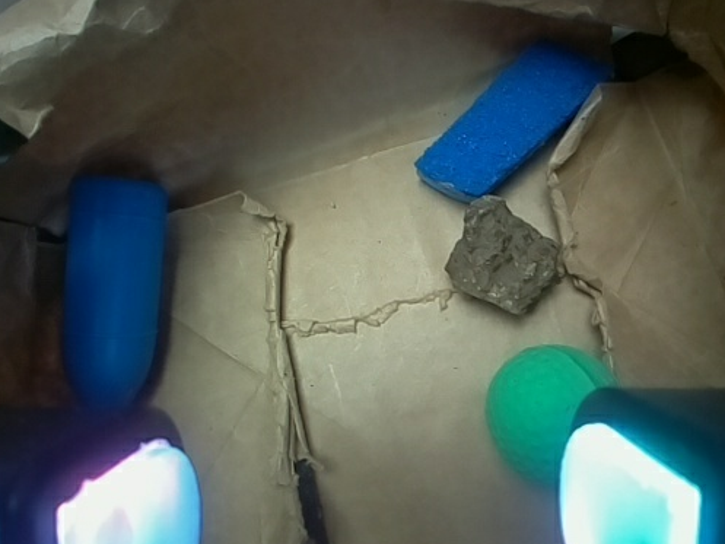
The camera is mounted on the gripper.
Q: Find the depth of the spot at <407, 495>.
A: 162 mm.
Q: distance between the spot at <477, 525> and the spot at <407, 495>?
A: 25 mm.
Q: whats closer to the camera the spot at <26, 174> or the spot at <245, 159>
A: The spot at <26, 174>.
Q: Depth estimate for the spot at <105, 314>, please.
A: 163 mm.
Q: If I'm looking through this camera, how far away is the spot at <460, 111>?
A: 186 mm.
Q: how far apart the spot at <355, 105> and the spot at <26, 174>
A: 118 mm.
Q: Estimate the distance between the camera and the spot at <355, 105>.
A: 188 mm.
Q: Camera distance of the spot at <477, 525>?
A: 157 mm.
